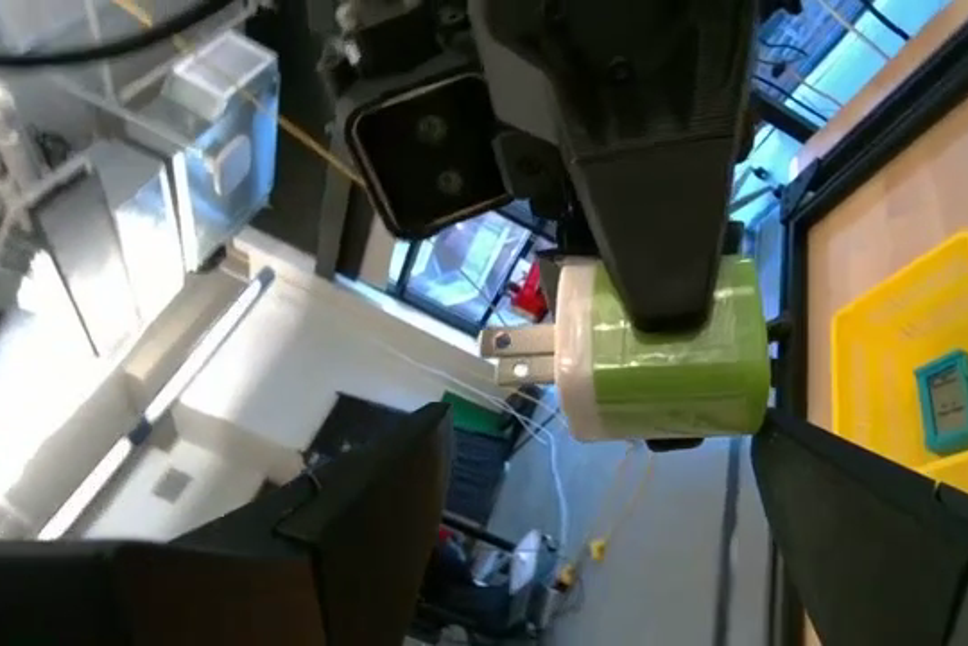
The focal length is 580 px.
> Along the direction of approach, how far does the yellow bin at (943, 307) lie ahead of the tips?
28.0 cm forward.
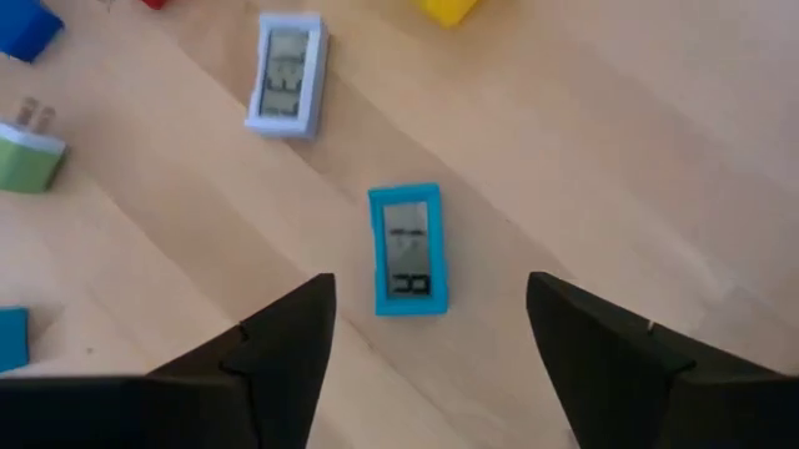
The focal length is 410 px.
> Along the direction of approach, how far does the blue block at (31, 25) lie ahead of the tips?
16.3 cm forward.
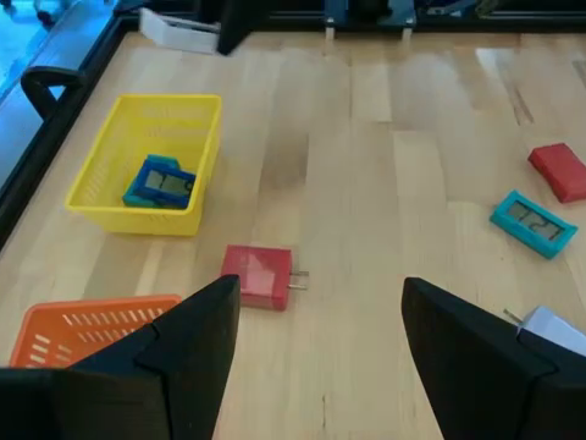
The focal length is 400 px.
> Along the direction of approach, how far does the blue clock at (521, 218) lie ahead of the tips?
24.1 cm forward.
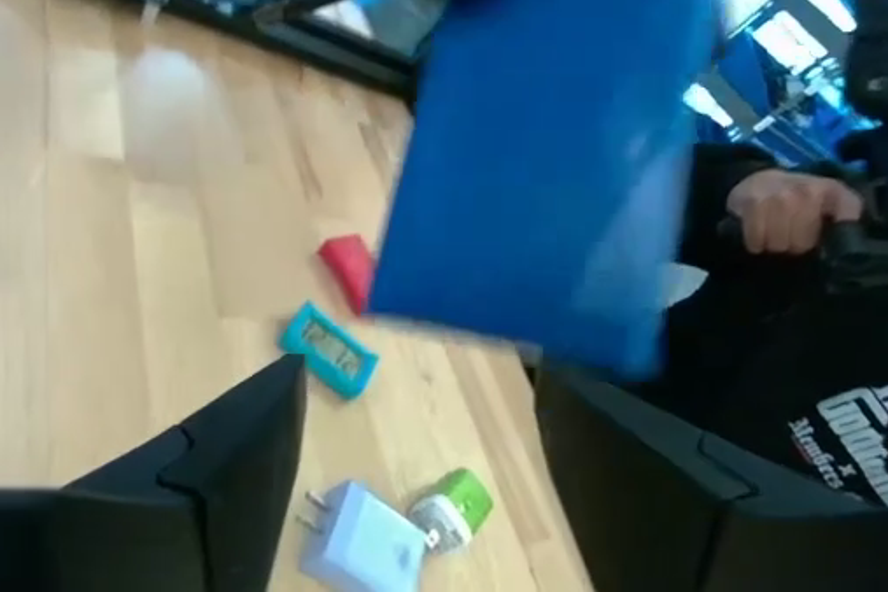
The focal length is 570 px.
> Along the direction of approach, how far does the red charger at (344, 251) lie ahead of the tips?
31.1 cm forward.
